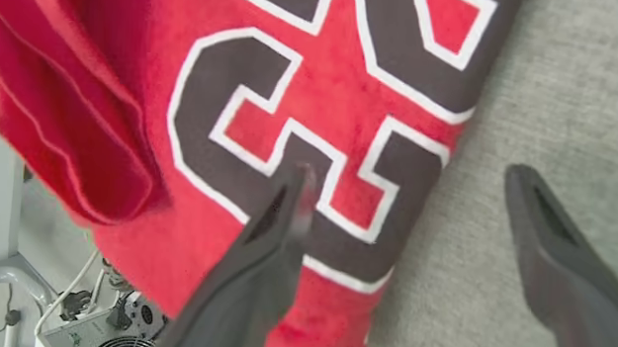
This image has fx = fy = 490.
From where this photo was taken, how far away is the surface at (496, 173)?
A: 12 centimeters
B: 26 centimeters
A: 12 centimeters
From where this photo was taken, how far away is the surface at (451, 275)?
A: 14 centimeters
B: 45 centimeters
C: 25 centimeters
A: 14 centimeters
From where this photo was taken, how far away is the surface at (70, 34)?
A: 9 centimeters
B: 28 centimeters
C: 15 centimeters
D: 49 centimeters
C: 15 centimeters
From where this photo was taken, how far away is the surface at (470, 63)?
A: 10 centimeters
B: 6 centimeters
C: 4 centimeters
A: 10 centimeters
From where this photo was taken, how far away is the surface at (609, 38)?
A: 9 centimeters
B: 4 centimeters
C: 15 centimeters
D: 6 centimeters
A: 9 centimeters
